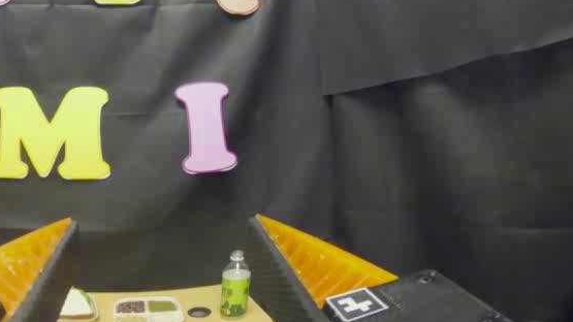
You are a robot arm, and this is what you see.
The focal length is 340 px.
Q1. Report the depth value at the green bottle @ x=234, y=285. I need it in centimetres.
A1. It's about 67.0 centimetres away.

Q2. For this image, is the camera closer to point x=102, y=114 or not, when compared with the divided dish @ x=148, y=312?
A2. Nope.

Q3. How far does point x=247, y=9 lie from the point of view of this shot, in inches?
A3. It's roughly 41.2 inches from the lens.

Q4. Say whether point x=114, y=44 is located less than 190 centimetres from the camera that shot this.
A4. Yep.

